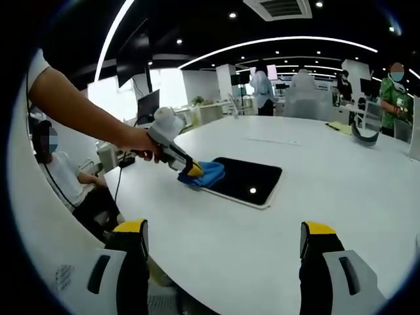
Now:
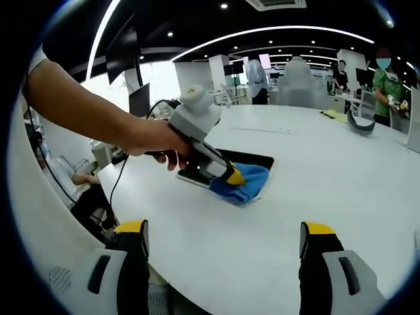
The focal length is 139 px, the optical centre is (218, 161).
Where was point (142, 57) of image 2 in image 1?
[150, 63]
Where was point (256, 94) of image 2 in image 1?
[262, 105]
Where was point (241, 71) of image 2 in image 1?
[248, 81]
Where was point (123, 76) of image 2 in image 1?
[133, 81]
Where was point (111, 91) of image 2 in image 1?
[119, 95]
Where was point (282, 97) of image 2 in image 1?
[288, 108]
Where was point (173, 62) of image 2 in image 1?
[181, 69]
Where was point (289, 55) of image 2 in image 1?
[295, 66]
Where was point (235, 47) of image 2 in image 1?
[243, 57]
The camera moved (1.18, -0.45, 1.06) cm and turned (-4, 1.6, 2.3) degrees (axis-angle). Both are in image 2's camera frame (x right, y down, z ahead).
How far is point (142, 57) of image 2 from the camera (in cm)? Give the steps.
In image 1: (150, 63)
Lens distortion: too large to triangulate
Depth ≈ 325.3 cm
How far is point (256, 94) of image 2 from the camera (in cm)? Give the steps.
In image 1: (262, 105)
Lens distortion: too large to triangulate
Depth ≈ 220.0 cm
